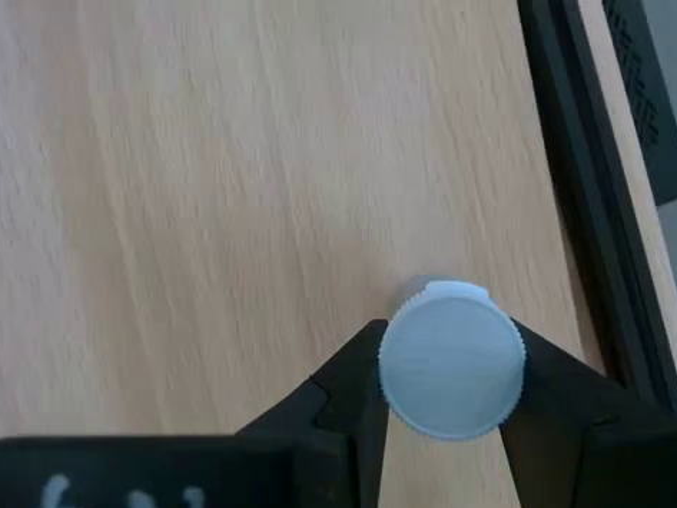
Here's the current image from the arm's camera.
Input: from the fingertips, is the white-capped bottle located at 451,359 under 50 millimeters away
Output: yes
